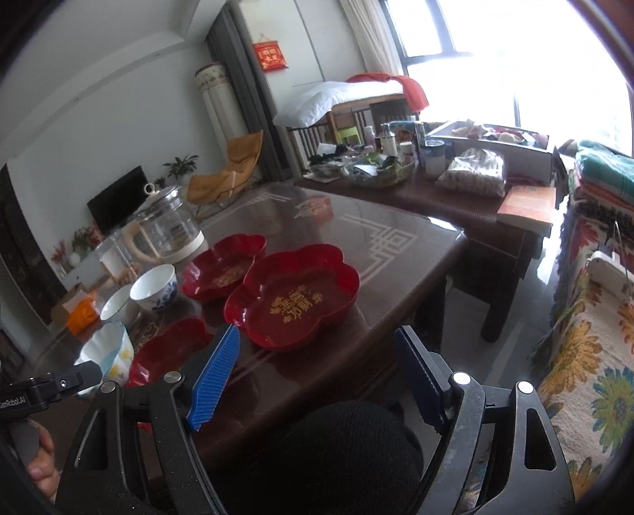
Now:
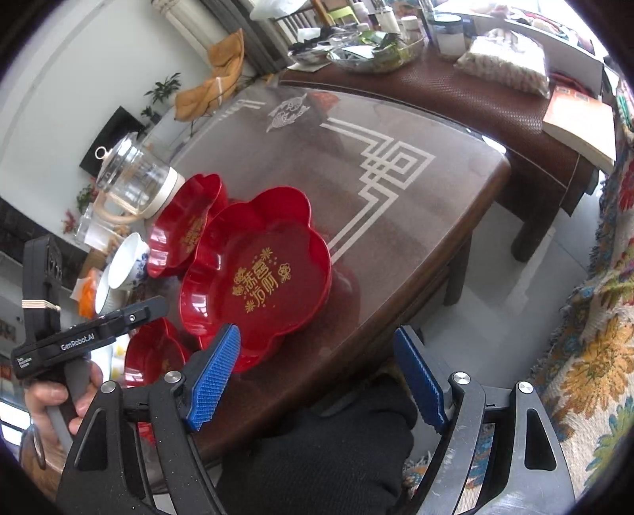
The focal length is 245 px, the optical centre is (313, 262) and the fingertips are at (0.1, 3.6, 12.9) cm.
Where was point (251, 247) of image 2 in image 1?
[287, 285]
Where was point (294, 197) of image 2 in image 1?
[331, 250]
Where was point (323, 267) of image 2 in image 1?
[351, 290]
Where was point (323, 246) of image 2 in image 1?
[355, 275]
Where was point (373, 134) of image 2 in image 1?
[377, 225]
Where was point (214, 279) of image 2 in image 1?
[253, 304]
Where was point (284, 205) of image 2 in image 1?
[321, 256]
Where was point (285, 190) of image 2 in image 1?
[324, 246]
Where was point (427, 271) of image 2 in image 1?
[413, 297]
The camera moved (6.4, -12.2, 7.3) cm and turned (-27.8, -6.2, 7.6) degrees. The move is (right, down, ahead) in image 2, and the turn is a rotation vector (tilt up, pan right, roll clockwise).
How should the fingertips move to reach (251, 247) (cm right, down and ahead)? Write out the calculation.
Match in image 1: (287, 285)
Lens distortion: small
With the camera's turn undone = (287, 285) rotated by (27.8, 6.2, -7.6) degrees = (308, 163)
Parallax in y = 163 - 247 = -84 px
Pixels from centre = 163 - 262 = -99 px
Depth = (focal length * move down - pixels from centre * move ahead) / parallax = (245 * (-12.2) - (-99) * 7.3) / (-84) = (-2989 - (-722.7)) / (-84) = -2266.3 / (-84) = 27.0 cm
Right of the camera: about -7.0 cm
Down from the camera: about -1.7 cm
From the fingertips = (right, down, depth) - fingertips = (-7.0, -1.7, 27.0) - (0.1, 3.6, 12.9) = (-7.1, -5.3, 14.1) cm
Is that point where the fingertips would close? no
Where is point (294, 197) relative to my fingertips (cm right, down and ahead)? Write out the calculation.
Match in image 1: (331, 250)
Lens distortion: small
With the camera's turn undone = (331, 250) rotated by (27.8, 6.2, -7.6) degrees = (353, 111)
Parallax in y = 111 - 197 = -86 px
Pixels from centre = 111 - 262 = -151 px
Depth = (focal length * move down - pixels from centre * move ahead) / parallax = (245 * (-12.2) - (-151) * 7.3) / (-86) = (-2989 - (-1102.3)) / (-86) = -1886.7 / (-86) = 21.9 cm
Right of the camera: about -1.7 cm
Down from the camera: about -6.0 cm
From the fingertips = (right, down, depth) - fingertips = (-1.7, -6.0, 21.9) - (0.1, 3.6, 12.9) = (-1.8, -9.6, 9.0) cm
Is that point where the fingertips would close? no
